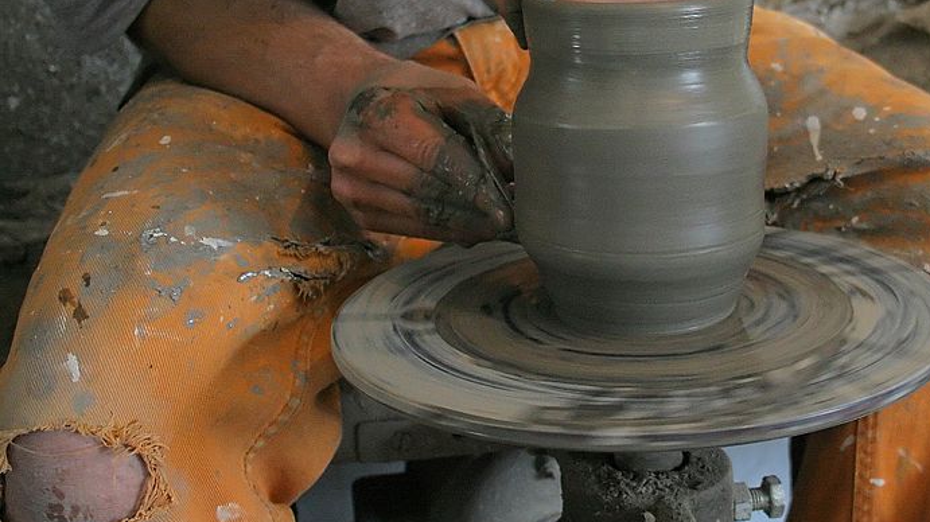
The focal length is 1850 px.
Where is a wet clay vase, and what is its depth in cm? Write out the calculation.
Pixel: (639, 160)
Endpoints: (639, 4), (642, 332)
Span in pixels = √((642 - 639)² + (332 - 4)²) = 328 px
True span ≈ 20.5 cm
Distance from the camera = focal length · true span / span in pixels = 1850 · 20.5 / 328 = 115.6 cm
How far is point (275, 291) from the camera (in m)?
1.30
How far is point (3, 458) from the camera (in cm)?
119.2
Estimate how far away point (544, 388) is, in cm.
111.4
